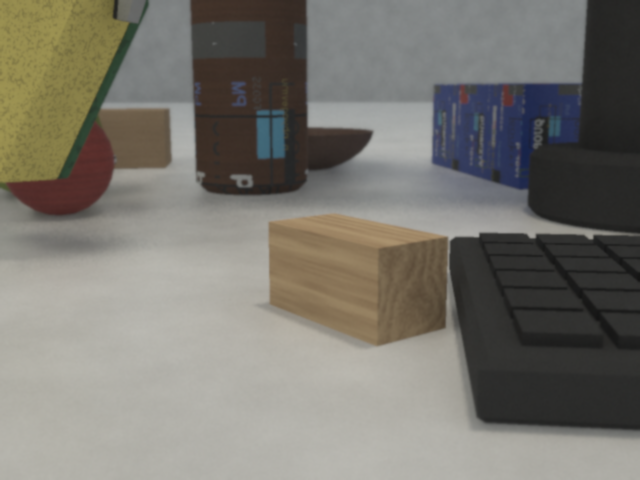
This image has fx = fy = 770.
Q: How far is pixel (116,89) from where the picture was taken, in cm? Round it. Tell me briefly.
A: Around 334 centimetres.
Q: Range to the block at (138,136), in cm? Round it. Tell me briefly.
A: Estimated at 64 centimetres.
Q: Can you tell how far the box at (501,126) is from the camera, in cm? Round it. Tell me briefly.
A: About 53 centimetres from the camera.
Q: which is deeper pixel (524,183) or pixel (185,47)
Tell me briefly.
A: Pixel (185,47) lies farther out.
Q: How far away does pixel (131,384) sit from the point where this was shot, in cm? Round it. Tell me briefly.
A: Close to 18 centimetres.
